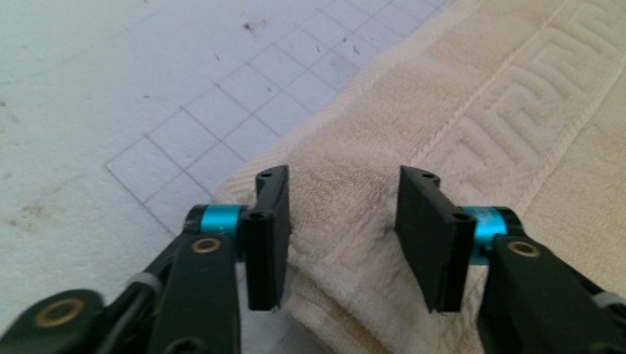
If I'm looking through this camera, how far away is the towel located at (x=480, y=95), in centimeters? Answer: 16.5 cm.
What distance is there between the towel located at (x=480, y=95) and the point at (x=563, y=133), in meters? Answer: 0.045 m.
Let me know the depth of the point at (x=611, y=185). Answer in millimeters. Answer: 150 mm.
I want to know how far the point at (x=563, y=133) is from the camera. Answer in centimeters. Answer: 16.1 cm.
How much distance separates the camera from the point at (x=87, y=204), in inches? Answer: 4.6 in.
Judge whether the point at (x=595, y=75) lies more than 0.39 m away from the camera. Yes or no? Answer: No.
